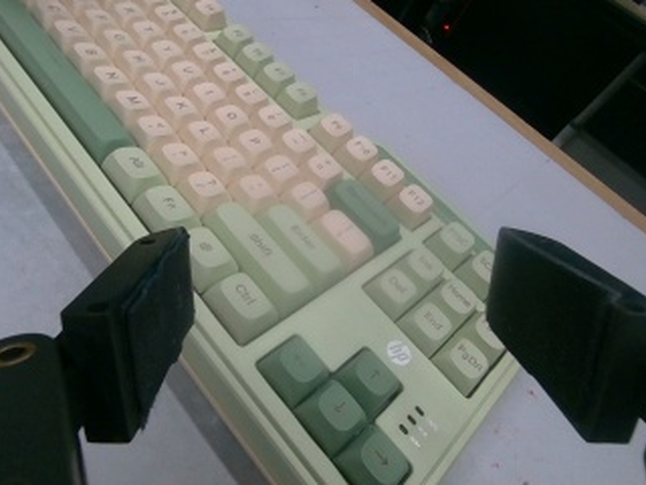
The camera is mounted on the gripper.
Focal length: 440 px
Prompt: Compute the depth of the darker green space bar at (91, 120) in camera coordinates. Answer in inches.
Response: 7.1

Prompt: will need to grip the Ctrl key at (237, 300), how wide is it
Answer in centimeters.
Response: 1.7

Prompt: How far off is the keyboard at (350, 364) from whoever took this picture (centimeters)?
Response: 15.3

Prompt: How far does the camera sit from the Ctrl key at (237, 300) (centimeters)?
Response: 15.0

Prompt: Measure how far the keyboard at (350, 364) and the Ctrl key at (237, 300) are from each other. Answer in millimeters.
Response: 45

